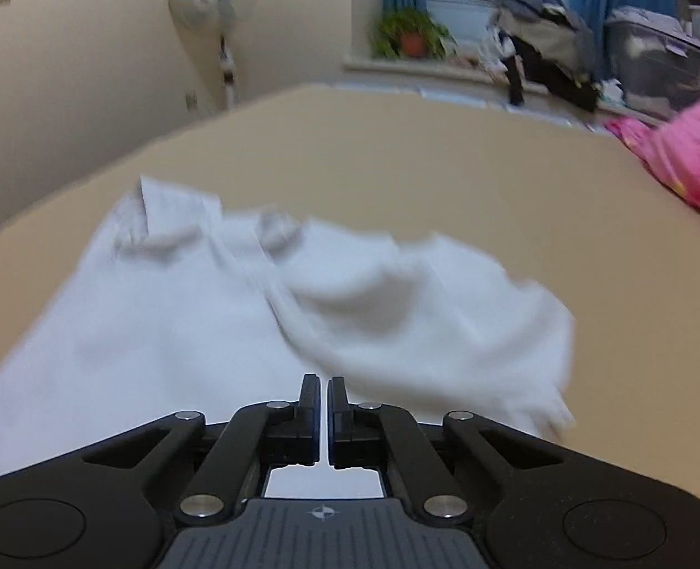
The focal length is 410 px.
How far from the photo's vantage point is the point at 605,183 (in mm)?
744

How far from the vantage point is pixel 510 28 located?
166.4cm

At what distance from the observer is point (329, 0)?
1.698 m

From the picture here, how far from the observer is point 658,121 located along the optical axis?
1.390 meters

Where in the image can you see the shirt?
[162, 339]

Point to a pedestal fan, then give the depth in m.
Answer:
(213, 0), 1.518 m

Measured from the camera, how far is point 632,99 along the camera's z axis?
147.4 cm

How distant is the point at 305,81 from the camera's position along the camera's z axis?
1959 mm

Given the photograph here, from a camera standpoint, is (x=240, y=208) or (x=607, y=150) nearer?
(x=240, y=208)

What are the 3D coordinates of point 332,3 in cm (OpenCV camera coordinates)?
(-6.7, -137.9, 170.2)

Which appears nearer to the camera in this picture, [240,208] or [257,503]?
[257,503]

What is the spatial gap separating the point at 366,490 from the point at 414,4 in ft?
8.464

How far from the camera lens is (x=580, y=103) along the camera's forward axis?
5.048ft

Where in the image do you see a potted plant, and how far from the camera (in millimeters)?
(412, 36), 1953 millimeters

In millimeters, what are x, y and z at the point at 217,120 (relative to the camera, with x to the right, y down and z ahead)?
(-350, -441, 1018)

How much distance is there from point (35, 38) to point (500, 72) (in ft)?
6.495

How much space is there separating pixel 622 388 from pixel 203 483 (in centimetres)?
37.4

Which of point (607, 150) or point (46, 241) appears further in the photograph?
point (607, 150)

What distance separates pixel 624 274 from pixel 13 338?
0.735 m

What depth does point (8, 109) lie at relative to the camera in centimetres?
105.3

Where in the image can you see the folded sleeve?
(434,315)
